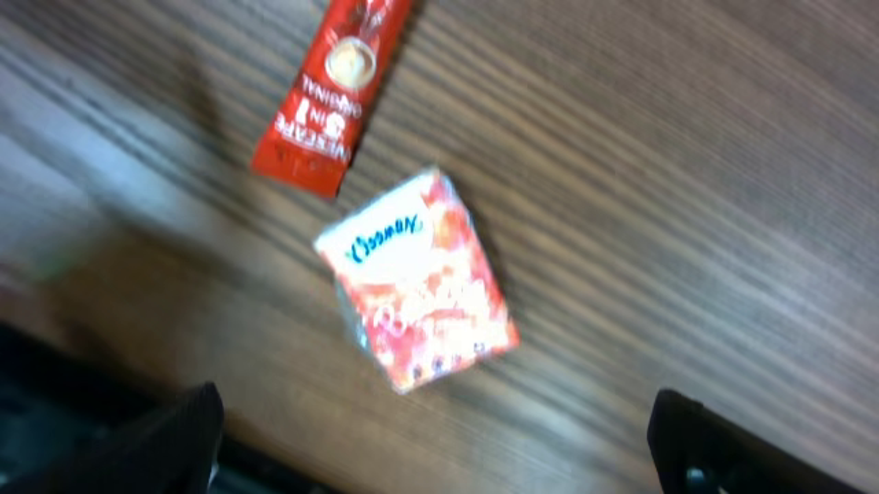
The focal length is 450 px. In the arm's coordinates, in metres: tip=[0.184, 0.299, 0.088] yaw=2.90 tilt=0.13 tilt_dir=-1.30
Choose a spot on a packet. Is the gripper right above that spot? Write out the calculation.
Packet: at (401, 251)
Going straight down, the gripper lands at: (448, 280)
Gap right in the image ≈ -0.017 m
Gap up in the image ≈ 0.011 m
Image right, in the arm's axes = (cos(yaw), sin(yaw)) = (cos(2.90), sin(2.90)) = (-0.971, 0.239)
Image up, in the arm's axes = (-sin(yaw), cos(yaw)) = (-0.239, -0.971)
Move = gap right × image right + gap up × image up = -0.017 × (-0.971, 0.239) + 0.011 × (-0.239, -0.971) = (0.014, -0.015) m
Goal = tip + move = (0.184, 0.299) + (0.014, -0.015) = (0.198, 0.284) m
Distance to move = √(0.014² + (-0.015)²) = 0.021 m
Lined up (within 0.02 m)? 0.021 ≥ 0.02, so no
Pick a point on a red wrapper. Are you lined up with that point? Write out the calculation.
Red wrapper: at (304, 157)
Going straight down, the gripper lands at: (448, 280)
Gap right in the image ≈ -0.058 m
Gap up in the image ≈ 0.041 m
Image right, in the arm's axes = (cos(yaw), sin(yaw)) = (cos(2.90), sin(2.90)) = (-0.971, 0.239)
Image up, in the arm's axes = (-sin(yaw), cos(yaw)) = (-0.239, -0.971)
Move = gap right × image right + gap up × image up = -0.058 × (-0.971, 0.239) + 0.041 × (-0.239, -0.971) = (0.047, -0.054) m
Goal = tip + move = (0.184, 0.299) + (0.047, -0.054) = (0.231, 0.245) m
Distance to move = √(0.047² + (-0.054)²) = 0.072 m
Lined up (within 0.02 m)? 0.072 ≥ 0.02, so no
